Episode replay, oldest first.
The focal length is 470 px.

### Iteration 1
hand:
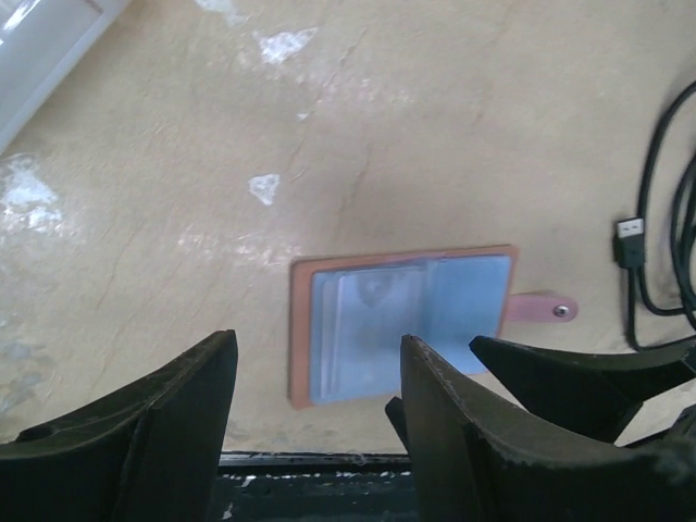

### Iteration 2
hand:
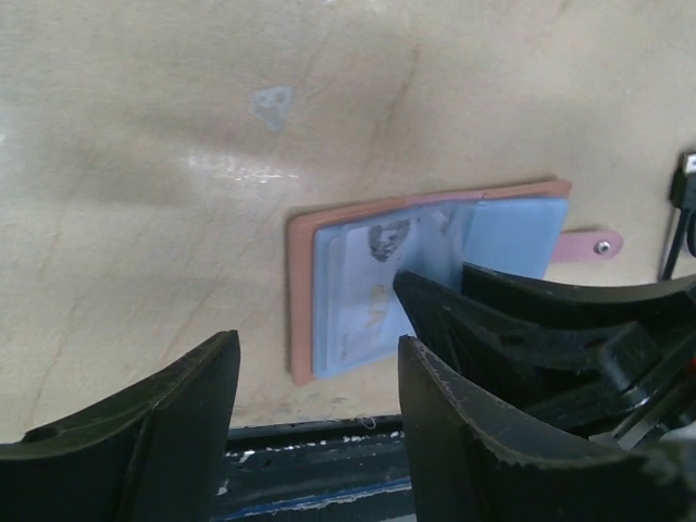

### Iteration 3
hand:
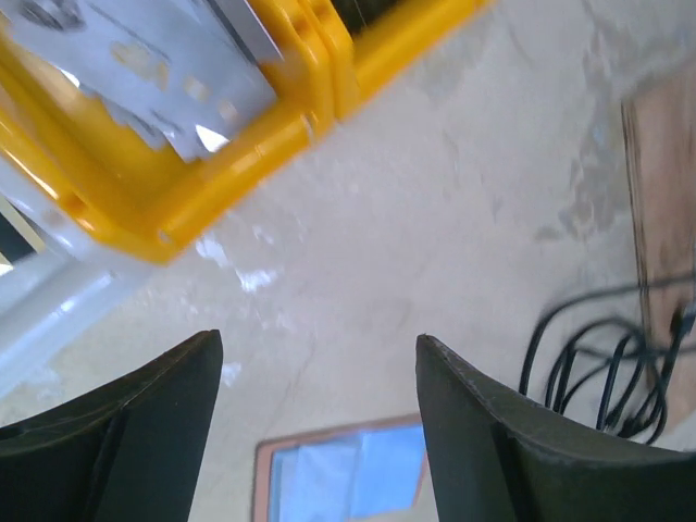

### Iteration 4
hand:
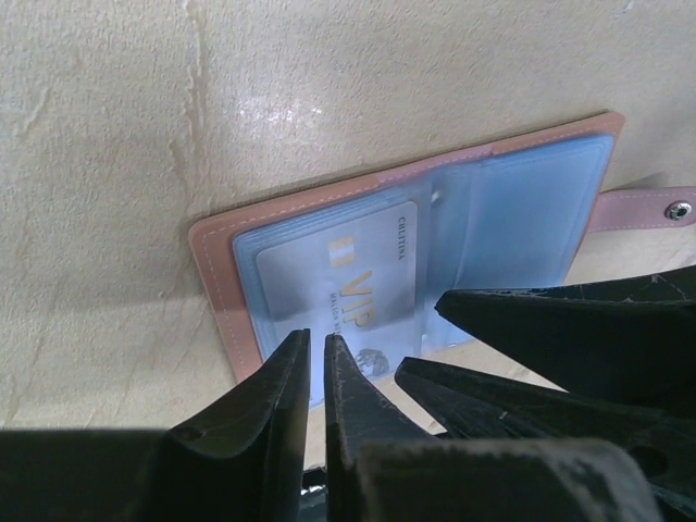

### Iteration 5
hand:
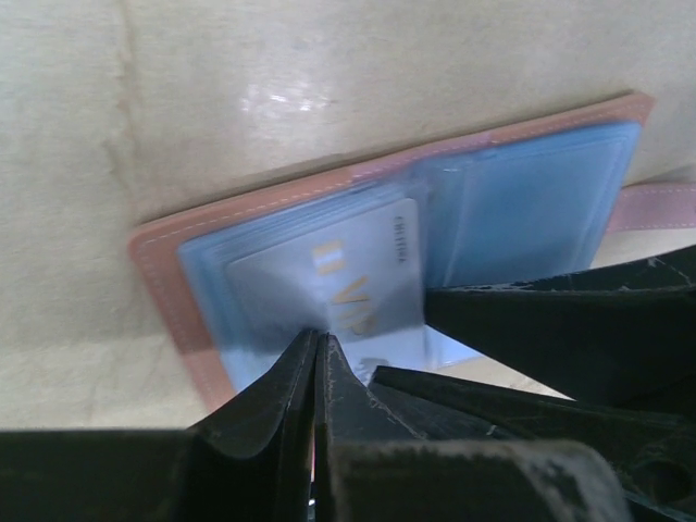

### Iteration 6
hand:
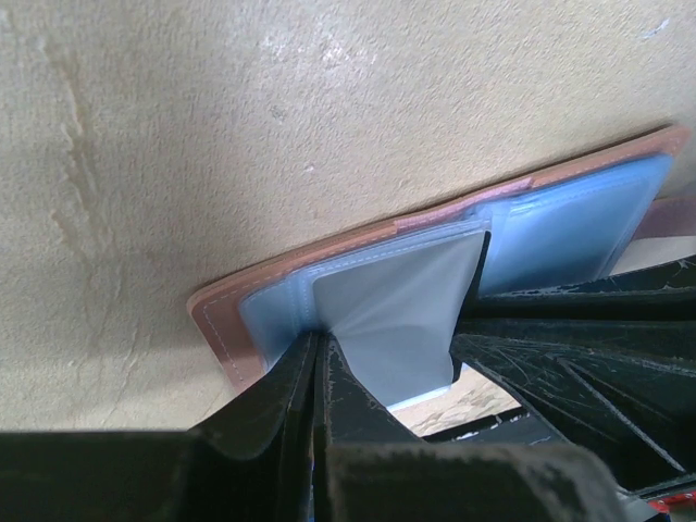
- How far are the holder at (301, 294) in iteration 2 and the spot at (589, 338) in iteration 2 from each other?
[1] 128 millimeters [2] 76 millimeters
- 1
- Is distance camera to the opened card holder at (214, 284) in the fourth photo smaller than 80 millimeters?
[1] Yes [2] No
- 2
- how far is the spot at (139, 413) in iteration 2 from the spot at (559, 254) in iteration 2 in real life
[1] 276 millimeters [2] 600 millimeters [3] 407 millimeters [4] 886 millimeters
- 1
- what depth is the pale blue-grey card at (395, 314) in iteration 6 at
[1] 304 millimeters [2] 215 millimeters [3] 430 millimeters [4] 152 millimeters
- 4
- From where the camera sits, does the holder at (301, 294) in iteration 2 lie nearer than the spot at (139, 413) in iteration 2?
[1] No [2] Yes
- 1
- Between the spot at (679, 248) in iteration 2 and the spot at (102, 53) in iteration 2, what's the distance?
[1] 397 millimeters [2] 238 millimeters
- 1
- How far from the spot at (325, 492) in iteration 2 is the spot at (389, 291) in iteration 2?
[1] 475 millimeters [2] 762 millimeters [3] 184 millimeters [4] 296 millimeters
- 3
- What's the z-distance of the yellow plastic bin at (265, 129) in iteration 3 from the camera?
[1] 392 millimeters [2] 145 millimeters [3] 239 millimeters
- 3
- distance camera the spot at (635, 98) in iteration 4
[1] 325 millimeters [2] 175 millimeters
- 2
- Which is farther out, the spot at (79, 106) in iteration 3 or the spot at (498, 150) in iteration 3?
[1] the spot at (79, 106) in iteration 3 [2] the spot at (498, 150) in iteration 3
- 2
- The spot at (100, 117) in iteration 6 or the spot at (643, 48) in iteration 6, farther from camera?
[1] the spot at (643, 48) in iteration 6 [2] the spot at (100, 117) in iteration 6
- 1
